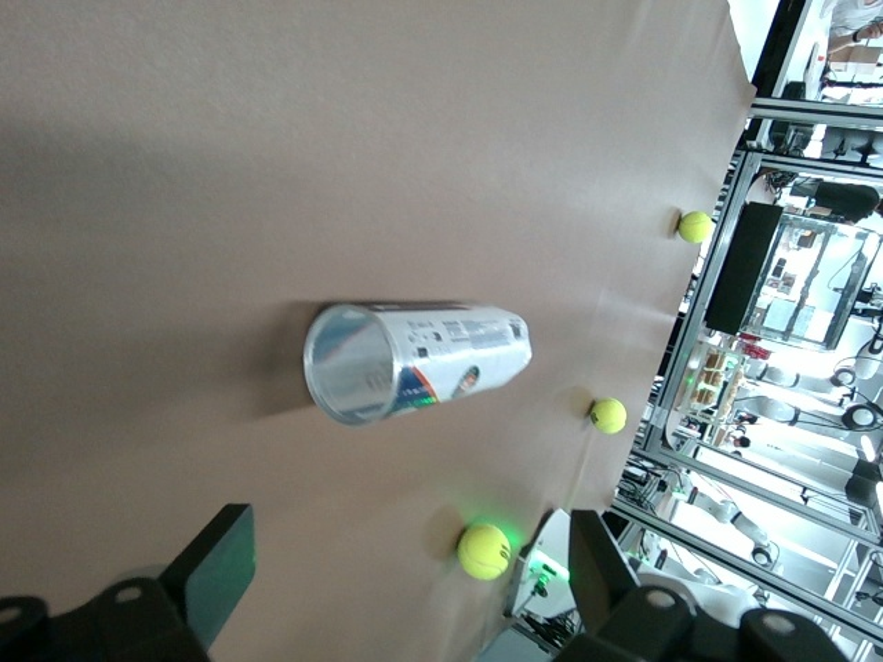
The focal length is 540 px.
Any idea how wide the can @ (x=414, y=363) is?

Around 7.2 cm across.

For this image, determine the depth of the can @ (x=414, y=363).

Around 34.7 cm.

